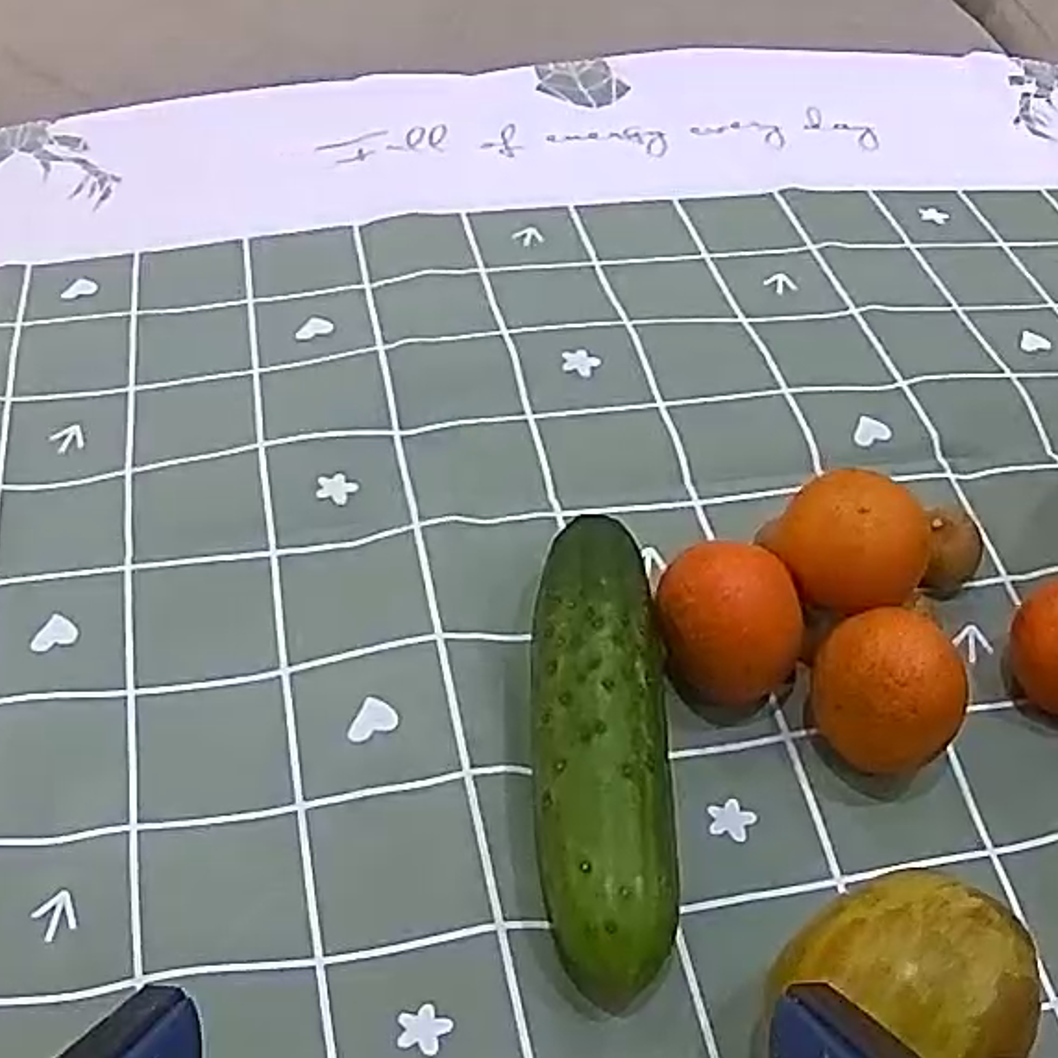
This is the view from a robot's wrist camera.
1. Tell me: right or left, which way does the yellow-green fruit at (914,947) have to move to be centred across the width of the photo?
Left.
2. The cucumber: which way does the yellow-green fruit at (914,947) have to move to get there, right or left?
Left.
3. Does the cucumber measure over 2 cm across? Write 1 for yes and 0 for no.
1
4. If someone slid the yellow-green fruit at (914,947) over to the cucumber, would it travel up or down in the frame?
Up.
